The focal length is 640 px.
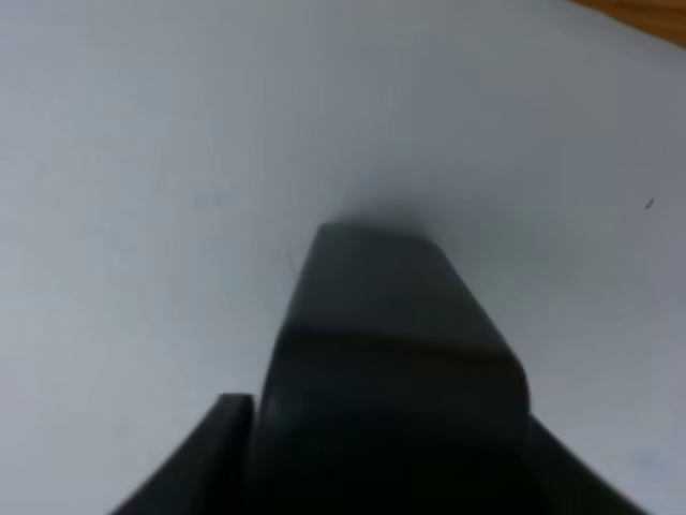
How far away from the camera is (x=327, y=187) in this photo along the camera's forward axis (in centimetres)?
18.0

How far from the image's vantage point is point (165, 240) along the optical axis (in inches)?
7.14

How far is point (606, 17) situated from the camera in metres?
0.17

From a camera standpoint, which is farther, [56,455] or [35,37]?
[35,37]

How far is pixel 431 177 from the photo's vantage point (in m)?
0.18

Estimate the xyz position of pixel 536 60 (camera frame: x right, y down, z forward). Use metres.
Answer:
(0.053, -0.054, 0.176)

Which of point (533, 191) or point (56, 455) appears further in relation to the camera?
point (533, 191)

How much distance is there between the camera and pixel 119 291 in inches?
7.24

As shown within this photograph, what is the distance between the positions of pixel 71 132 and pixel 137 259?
0.04m

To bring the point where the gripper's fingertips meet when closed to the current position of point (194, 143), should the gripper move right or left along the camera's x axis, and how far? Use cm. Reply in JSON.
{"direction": "left", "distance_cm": 4.4}

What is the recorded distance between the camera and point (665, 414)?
0.20 meters

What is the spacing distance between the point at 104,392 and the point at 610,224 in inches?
6.06

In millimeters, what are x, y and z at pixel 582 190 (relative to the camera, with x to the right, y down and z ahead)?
(68, -20, 183)

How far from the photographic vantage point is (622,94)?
17.8 centimetres

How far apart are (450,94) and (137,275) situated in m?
0.10

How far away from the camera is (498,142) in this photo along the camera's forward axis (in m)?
0.18

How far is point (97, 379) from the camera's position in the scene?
0.19m

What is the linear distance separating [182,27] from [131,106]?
0.03m

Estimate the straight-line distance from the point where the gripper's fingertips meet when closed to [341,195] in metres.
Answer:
0.08

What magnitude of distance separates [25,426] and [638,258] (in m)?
0.19

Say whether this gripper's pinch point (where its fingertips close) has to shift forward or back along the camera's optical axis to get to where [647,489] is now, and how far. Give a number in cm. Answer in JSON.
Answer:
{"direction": "back", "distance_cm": 2.0}

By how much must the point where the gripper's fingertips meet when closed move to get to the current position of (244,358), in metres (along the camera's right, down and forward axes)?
(-0.033, -0.002, 0.070)

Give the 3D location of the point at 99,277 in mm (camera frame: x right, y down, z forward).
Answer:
(-68, 4, 183)

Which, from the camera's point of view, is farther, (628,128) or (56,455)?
(628,128)

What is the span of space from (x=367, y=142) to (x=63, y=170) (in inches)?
3.25
